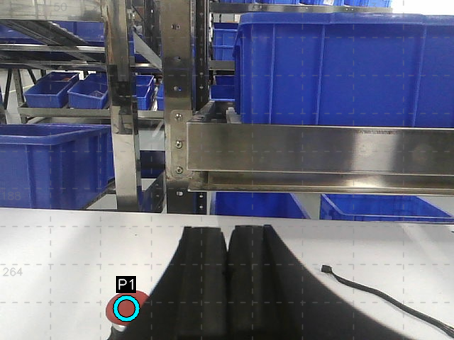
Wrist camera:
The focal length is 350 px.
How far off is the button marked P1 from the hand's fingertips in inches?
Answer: Distance is 8.5 inches.
